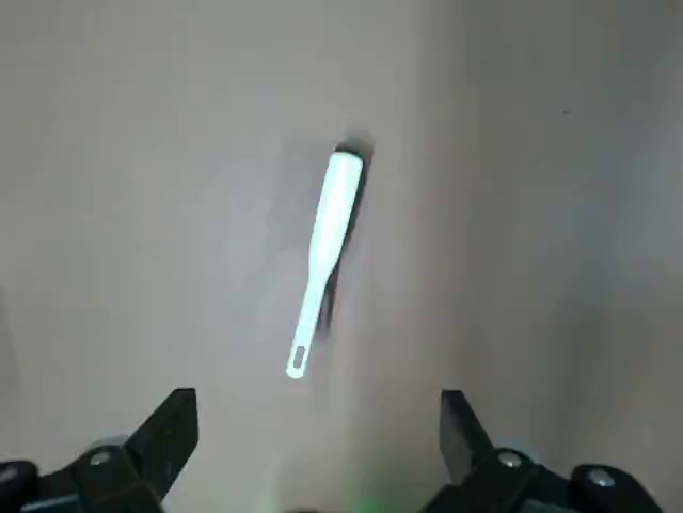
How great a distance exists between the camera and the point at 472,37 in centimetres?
47.6

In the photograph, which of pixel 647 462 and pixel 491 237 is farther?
pixel 647 462

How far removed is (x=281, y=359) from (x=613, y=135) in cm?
51.9

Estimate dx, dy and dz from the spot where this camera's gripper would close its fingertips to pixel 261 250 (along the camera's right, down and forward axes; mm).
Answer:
(-101, -67, 403)

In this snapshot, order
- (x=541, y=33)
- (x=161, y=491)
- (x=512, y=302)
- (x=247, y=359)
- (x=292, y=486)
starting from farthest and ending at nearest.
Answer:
(x=292, y=486) > (x=247, y=359) > (x=512, y=302) > (x=541, y=33) > (x=161, y=491)

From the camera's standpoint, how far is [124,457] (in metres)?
0.099

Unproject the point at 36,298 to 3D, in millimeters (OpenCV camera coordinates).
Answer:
(-446, 53, 596)

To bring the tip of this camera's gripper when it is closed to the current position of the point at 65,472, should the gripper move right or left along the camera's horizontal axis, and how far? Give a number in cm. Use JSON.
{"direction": "left", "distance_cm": 5.8}

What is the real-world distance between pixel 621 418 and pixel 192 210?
670 mm

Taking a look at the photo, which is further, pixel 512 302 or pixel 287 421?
pixel 287 421

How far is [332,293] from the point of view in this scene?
0.567 meters

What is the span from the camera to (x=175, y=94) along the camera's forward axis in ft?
1.683

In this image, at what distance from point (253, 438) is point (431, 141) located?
50.3 cm

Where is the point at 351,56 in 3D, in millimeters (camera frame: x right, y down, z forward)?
(10, -245, 489)

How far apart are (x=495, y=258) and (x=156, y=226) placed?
0.455 m

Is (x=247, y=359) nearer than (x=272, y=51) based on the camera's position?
No

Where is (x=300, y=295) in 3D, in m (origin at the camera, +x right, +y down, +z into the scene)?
(-0.059, 0.045, 0.571)

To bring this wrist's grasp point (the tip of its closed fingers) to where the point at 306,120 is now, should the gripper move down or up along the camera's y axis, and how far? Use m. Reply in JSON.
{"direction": "up", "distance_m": 0.226}

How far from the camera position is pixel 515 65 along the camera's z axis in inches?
18.95

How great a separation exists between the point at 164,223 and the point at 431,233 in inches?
14.02

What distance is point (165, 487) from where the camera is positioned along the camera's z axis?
0.121 m

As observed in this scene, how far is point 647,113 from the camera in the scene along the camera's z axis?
48.6 cm

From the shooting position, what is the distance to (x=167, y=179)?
1.775 ft

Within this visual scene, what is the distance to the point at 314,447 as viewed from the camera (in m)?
0.633

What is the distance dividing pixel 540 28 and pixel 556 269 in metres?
0.292

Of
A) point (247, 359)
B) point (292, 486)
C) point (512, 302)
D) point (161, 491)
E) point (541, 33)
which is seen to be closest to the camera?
point (161, 491)

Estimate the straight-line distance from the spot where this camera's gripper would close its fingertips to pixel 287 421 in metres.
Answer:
0.511
